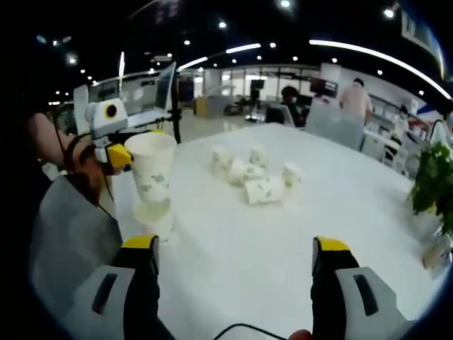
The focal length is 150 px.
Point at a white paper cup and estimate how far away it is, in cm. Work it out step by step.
Position in the image: (265, 190)
Endpoints: (263, 179), (267, 202)
Span in pixels = sqrt((267 - 263)**2 + (202 - 179)**2) = 23 px
Physical span ~ 5.4 cm
Distance from the camera = focal length * physical span / span in pixels = 150 * 5.4 / 23 = 35.2 cm
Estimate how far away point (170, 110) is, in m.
0.705
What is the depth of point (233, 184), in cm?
41.7
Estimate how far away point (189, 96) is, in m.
5.256
